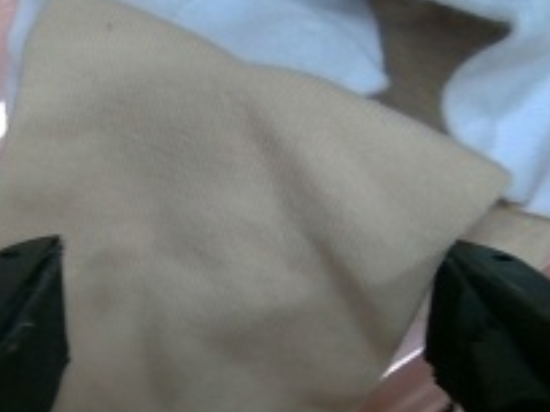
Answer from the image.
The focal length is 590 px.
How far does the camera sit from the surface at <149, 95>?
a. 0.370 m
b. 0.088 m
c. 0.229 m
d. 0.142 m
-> b
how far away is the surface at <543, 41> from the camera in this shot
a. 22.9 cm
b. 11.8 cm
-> b
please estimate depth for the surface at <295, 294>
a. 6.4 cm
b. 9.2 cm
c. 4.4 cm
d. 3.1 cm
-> b
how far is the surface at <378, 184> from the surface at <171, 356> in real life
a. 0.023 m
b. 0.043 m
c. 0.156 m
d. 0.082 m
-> b
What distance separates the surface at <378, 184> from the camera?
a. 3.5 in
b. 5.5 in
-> a
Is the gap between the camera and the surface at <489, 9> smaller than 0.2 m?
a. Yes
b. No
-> a
